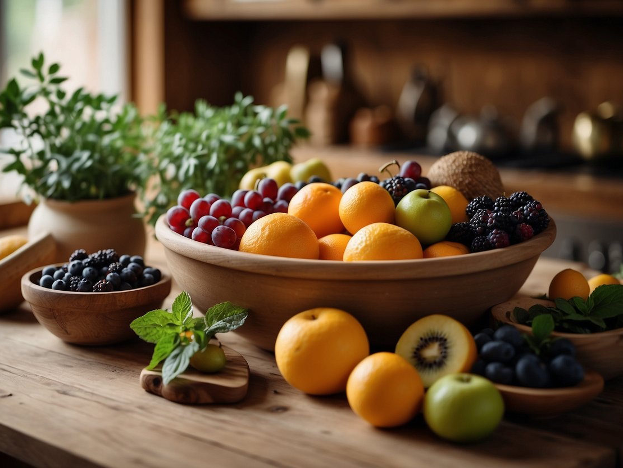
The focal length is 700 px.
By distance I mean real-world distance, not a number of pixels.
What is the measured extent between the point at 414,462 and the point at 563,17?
9.37 ft

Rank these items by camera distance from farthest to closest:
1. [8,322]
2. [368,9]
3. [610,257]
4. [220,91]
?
[220,91], [368,9], [610,257], [8,322]

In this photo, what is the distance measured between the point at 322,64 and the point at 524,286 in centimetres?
248

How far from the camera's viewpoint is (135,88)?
12.0ft

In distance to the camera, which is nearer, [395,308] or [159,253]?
[395,308]

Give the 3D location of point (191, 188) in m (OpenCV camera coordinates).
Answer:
(-0.25, -0.09, 1.45)

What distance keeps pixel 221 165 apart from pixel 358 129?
205 cm

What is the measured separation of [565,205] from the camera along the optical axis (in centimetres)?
262

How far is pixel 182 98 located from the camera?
374 cm

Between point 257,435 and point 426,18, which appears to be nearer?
point 257,435

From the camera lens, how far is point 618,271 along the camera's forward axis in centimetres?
233

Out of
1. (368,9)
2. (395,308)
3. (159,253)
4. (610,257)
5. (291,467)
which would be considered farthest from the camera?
(368,9)

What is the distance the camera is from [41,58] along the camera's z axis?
137cm

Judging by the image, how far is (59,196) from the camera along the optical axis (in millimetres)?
1415

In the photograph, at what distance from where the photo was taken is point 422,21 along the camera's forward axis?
139 inches

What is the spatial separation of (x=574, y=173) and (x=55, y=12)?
276 cm

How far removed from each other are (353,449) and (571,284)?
18.8 inches

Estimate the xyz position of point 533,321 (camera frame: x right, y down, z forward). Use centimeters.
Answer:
(28, 11, 88)

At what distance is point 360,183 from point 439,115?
244 cm

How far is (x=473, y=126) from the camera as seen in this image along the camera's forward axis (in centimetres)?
303

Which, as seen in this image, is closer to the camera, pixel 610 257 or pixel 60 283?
pixel 60 283

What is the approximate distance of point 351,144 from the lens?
3526 mm

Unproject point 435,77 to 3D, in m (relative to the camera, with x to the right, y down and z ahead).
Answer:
(0.62, -0.78, 3.53)
